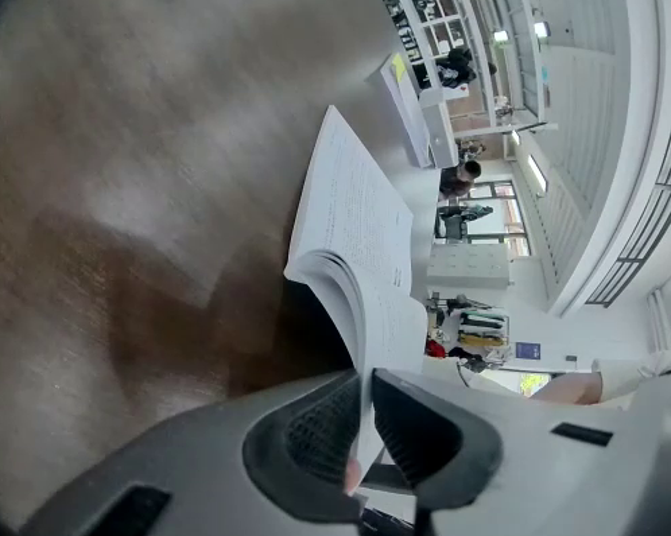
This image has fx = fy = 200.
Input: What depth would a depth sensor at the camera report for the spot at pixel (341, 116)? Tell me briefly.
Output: The camera is 8.1 in from the spot at pixel (341, 116).
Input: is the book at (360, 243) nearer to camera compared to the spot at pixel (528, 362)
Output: yes
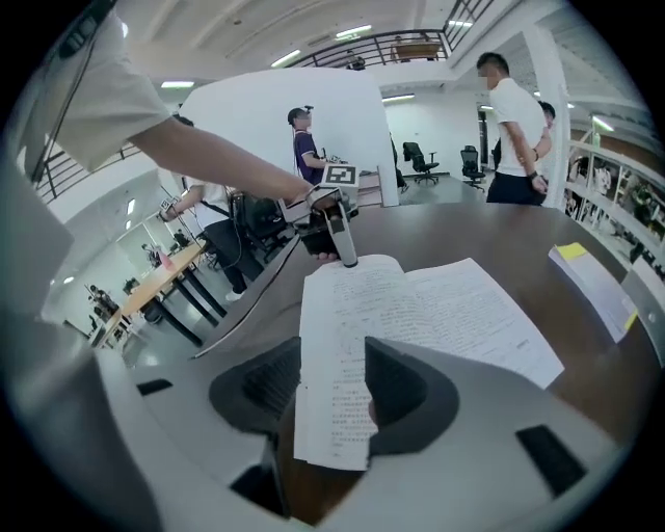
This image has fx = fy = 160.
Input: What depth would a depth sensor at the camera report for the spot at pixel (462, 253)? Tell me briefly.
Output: The camera is 11.4 in from the spot at pixel (462, 253).
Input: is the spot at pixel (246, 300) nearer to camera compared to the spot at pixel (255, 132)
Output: yes
